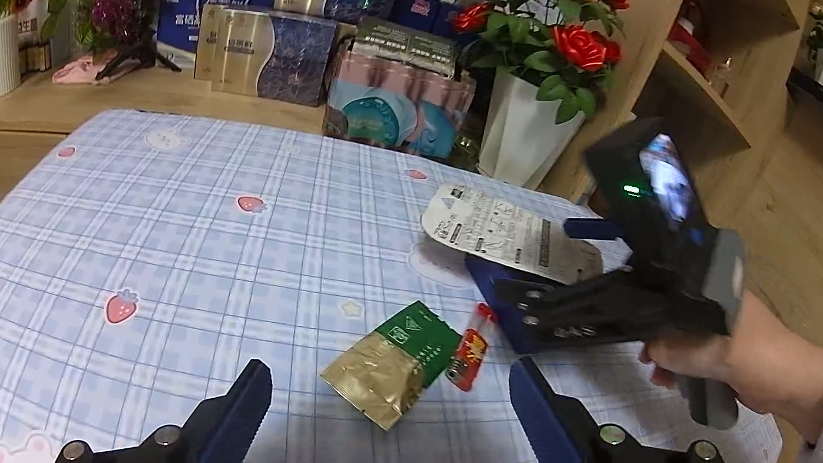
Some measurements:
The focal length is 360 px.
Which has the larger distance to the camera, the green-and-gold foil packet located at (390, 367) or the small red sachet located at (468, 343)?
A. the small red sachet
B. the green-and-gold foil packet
A.
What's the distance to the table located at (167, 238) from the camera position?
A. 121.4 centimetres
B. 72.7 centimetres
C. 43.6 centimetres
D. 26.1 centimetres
D.
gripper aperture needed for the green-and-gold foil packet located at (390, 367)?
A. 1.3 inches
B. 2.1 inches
B.
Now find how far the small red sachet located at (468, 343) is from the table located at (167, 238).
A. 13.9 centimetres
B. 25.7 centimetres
B.
